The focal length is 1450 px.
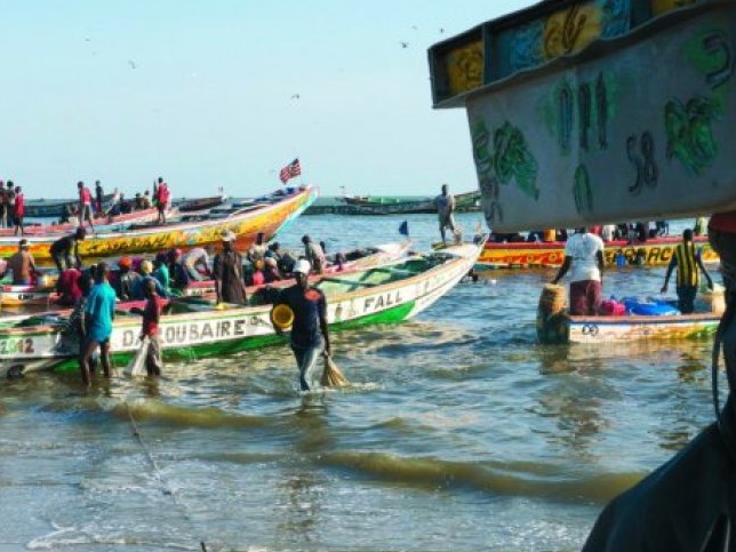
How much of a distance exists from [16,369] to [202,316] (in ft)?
9.01

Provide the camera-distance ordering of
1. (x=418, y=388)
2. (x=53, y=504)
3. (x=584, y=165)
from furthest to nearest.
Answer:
(x=418, y=388), (x=53, y=504), (x=584, y=165)

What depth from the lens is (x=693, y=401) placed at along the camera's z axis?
16.5m

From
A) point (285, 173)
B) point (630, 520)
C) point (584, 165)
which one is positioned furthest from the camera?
point (285, 173)

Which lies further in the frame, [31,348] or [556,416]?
[31,348]

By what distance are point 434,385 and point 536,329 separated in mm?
4044

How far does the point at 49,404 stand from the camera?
17.5m

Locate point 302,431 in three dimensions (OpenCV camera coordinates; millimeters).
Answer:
(-676, 1609, 15130)

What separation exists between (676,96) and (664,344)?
18589mm

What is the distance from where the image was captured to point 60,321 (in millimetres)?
19732

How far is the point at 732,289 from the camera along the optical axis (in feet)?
7.82

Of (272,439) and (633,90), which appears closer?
(633,90)

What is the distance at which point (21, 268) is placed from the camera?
29397 mm

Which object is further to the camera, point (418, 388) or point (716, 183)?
point (418, 388)

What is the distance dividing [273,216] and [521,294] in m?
13.8

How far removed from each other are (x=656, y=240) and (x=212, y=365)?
19.4m

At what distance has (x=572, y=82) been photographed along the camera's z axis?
105 inches

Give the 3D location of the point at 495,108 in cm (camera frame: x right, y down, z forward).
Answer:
(26, -35, 299)

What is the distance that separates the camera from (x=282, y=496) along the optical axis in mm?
11766

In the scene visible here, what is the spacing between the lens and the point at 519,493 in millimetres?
11852

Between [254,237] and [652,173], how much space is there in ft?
137

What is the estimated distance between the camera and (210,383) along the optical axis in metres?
19.0

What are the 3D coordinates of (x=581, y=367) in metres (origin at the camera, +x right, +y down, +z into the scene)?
(2.85, 1.22, 19.27)
